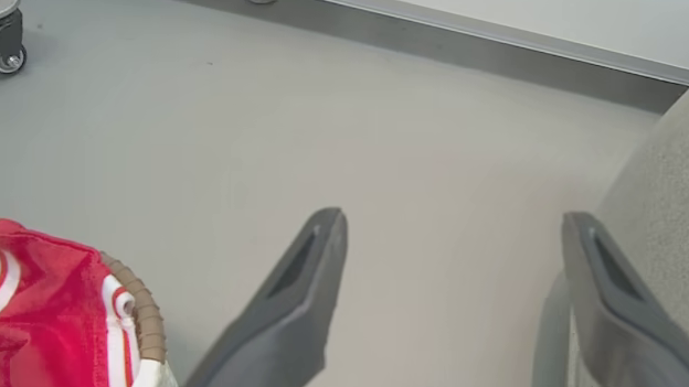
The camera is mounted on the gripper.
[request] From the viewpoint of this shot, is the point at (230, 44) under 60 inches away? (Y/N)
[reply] Y.
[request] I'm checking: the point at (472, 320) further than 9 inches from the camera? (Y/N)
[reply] Y.
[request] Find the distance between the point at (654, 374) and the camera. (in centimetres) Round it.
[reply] ~7 centimetres.
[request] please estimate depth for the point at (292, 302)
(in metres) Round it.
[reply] ~0.09 metres.
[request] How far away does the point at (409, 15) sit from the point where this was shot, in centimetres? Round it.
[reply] ~54 centimetres.
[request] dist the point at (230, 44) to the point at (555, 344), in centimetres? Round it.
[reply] ~45 centimetres.
